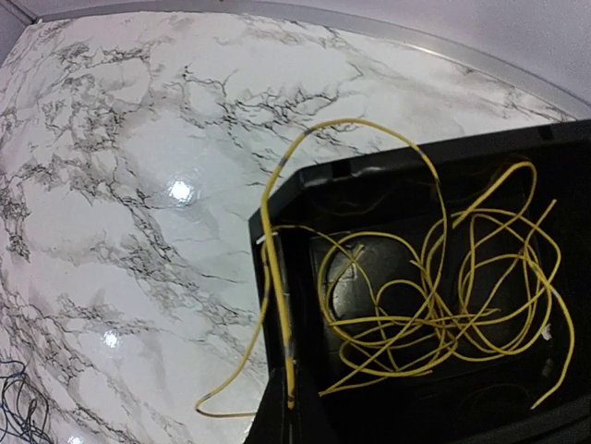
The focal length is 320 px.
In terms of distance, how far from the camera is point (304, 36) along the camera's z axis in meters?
0.234

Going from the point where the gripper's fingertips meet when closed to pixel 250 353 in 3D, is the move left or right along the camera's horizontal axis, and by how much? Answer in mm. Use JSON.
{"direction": "left", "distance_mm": 24}

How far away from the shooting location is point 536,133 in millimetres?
99

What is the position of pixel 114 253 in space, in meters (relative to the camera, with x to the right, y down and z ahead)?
(-0.140, 0.028, 0.232)

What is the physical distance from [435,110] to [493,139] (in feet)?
0.322

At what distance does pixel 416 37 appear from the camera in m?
0.210

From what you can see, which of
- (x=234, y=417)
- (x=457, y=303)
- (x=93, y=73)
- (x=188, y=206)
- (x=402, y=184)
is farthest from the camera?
(x=93, y=73)

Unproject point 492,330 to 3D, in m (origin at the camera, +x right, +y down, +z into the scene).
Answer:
(0.117, 0.063, 0.148)

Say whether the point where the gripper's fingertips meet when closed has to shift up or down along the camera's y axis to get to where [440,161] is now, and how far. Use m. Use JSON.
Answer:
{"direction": "up", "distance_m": 0.073}

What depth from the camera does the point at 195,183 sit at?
22.6cm

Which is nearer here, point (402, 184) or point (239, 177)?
point (402, 184)

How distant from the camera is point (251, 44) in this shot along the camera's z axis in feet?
0.805

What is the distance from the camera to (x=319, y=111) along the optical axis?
21.3cm

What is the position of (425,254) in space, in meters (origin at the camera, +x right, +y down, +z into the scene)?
(0.078, 0.020, 0.168)

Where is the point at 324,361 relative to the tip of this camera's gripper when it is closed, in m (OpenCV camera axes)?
(0.020, 0.029, 0.075)

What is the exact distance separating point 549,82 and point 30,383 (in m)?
0.563

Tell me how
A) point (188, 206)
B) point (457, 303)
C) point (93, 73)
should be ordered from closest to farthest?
point (457, 303), point (188, 206), point (93, 73)

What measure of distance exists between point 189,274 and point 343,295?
0.344ft

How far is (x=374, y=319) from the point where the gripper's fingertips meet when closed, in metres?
0.087

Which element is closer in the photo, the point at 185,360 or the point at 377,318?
the point at 377,318

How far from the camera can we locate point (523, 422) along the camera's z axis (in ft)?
0.260

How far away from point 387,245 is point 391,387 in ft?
0.268

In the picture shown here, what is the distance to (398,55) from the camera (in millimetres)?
208

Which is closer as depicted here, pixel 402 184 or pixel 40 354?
pixel 402 184

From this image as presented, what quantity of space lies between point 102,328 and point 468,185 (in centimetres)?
27.3

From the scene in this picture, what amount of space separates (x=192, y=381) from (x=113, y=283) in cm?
10.2

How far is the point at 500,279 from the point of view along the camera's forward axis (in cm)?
15.3
